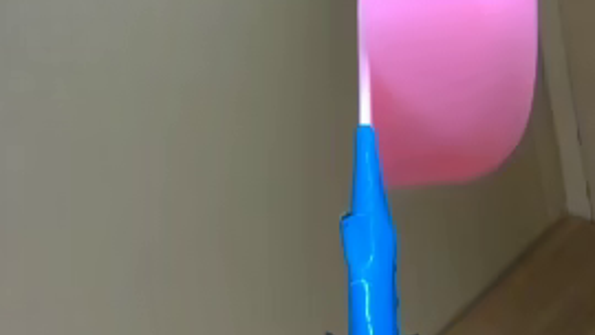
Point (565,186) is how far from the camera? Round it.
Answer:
80 cm.
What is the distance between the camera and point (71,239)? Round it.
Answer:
49 cm.
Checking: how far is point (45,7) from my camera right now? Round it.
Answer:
44 cm.
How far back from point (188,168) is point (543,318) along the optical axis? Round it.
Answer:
20 cm.
